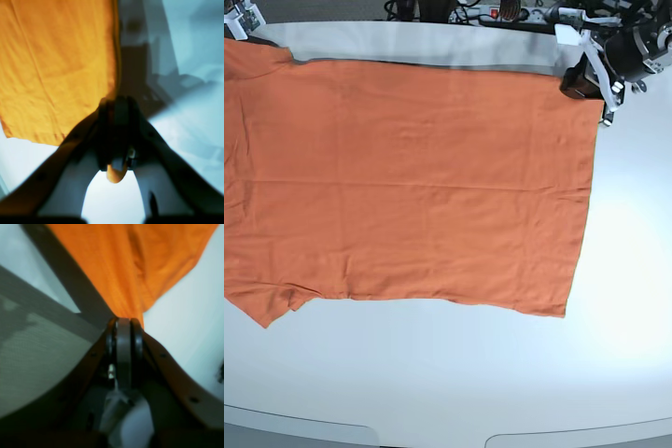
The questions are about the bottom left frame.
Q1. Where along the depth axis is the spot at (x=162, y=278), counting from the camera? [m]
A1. Roughly 0.196 metres.

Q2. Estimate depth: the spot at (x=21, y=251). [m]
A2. 0.116 metres, roughly.

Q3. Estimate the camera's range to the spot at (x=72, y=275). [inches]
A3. Its depth is about 5.4 inches.

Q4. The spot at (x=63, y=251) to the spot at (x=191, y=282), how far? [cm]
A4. 20.9 centimetres or so.

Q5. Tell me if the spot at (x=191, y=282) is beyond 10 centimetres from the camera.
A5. Yes

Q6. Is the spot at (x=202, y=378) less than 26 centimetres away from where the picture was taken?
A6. No

